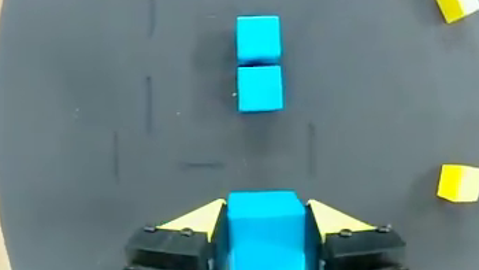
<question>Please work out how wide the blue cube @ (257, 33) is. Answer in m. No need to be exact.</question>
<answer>0.03 m.</answer>
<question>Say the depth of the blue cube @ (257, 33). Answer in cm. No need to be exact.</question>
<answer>20 cm.</answer>
